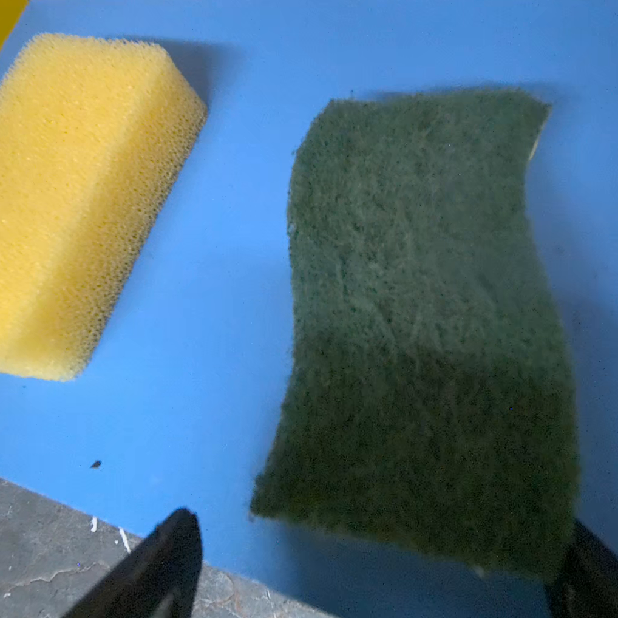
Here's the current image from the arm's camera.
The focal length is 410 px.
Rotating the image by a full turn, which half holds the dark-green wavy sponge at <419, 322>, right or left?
Right.
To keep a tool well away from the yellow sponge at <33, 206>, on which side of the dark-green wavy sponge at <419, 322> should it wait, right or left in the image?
Right.
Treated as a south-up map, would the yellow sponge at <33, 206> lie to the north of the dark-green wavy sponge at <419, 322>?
No.
